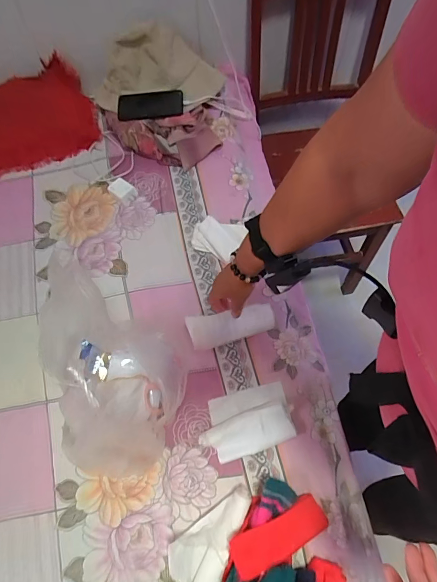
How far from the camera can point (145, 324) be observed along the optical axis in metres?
0.71

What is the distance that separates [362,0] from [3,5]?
0.82 meters

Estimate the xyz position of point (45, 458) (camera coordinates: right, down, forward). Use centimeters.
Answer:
(-32.8, 32.2, 63.1)

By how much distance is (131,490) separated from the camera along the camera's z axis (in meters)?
0.59

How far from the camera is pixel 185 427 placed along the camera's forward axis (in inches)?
25.19

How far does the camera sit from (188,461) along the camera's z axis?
23.92 inches

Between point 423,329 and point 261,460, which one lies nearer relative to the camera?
point 423,329

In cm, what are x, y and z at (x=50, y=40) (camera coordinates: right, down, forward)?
(-41.7, -60.5, 99.8)

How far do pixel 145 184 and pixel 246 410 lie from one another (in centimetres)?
62.4

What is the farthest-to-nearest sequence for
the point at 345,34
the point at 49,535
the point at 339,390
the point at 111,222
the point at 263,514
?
1. the point at 339,390
2. the point at 345,34
3. the point at 111,222
4. the point at 49,535
5. the point at 263,514

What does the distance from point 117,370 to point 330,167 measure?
50.3 cm

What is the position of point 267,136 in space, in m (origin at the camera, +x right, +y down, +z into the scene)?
(0.156, -0.471, 1.209)

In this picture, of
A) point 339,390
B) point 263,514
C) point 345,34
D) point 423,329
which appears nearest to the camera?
point 423,329

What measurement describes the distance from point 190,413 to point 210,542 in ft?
0.73

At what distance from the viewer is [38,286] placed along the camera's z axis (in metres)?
0.84

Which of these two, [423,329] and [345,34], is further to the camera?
[345,34]

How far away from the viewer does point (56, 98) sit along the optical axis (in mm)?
1050

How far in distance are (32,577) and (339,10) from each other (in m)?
1.36

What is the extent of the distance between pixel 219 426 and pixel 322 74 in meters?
0.99

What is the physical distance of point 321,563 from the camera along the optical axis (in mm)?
498

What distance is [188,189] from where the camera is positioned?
0.93m

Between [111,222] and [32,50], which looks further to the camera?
[32,50]

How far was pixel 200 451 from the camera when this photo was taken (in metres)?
0.61
